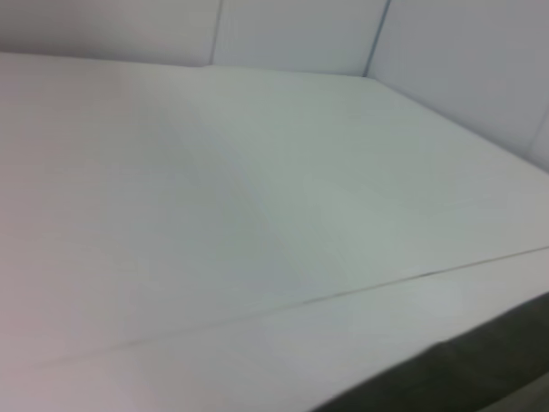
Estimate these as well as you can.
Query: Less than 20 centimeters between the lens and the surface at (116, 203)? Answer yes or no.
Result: no
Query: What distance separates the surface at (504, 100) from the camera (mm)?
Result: 956 millimeters
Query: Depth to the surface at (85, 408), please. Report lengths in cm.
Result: 29.9 centimeters
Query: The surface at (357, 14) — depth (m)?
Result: 1.064 meters
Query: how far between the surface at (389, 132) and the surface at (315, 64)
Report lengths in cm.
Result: 27.4 centimeters
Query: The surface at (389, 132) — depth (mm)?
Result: 863 millimeters
